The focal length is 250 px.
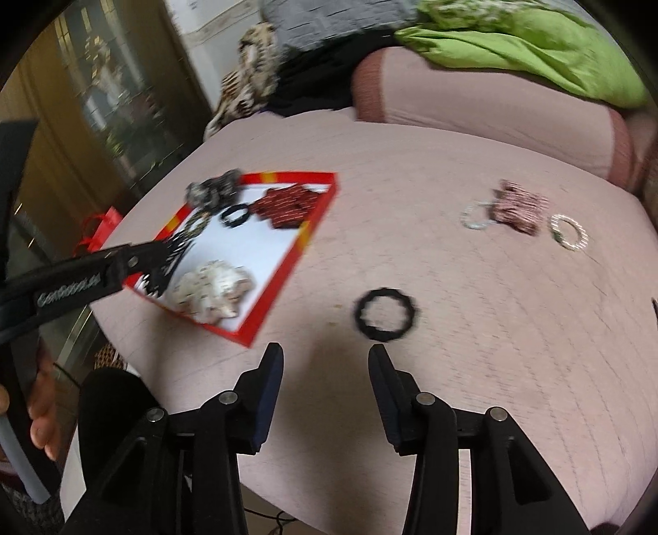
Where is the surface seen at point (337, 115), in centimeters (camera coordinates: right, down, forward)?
(3.4, -47.1, 59.0)

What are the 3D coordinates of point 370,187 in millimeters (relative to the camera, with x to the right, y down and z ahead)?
(67, -143, 351)

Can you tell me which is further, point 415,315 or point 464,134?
point 464,134

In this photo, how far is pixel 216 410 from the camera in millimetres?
69

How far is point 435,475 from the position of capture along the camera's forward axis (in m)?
0.044

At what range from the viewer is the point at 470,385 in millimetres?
169

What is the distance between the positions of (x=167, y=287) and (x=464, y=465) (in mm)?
392

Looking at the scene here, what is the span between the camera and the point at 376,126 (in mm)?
512

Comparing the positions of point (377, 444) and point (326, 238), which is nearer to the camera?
point (377, 444)

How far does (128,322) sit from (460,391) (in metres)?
0.434

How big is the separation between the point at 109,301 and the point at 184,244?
8.35 inches

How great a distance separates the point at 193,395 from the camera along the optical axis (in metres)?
0.217

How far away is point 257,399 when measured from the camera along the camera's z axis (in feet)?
0.254

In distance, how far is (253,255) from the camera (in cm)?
30.1

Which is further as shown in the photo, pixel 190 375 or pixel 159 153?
pixel 159 153

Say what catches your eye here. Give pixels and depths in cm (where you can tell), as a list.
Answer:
- tray (290, 263): 26.9 cm
- black wavy ring (360, 317)

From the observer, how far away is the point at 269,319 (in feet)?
0.811

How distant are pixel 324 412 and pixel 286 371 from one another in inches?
1.98
